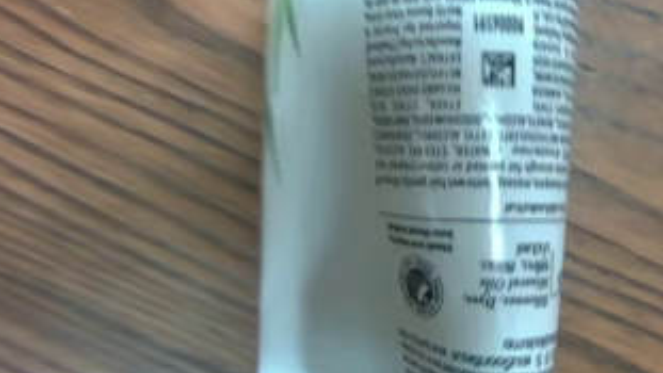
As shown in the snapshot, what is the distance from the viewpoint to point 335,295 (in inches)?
3.93

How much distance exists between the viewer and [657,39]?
133 millimetres

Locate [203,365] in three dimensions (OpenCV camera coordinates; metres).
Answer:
(-0.026, 0.036, 0.142)

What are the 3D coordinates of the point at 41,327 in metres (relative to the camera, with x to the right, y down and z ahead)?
(-0.058, 0.029, 0.144)

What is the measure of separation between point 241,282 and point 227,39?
4.8 cm

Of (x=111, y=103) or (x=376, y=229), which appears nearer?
(x=376, y=229)

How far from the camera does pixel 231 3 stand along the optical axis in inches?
5.40

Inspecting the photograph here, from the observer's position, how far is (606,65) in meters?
0.134

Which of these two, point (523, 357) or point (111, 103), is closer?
point (523, 357)

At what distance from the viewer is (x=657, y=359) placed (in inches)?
5.38

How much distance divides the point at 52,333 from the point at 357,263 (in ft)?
0.260

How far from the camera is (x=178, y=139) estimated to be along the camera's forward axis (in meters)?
0.140

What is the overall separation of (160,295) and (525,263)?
84 mm

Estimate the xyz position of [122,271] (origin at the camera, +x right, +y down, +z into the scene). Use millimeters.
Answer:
(-42, 17, 142)

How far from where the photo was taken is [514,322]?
0.267 ft

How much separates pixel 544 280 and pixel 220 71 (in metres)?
0.081

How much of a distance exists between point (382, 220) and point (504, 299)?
0.75 inches

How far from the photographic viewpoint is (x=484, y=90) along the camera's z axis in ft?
0.269

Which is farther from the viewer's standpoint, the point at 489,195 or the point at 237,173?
the point at 237,173

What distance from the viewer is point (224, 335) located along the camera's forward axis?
14.2 cm
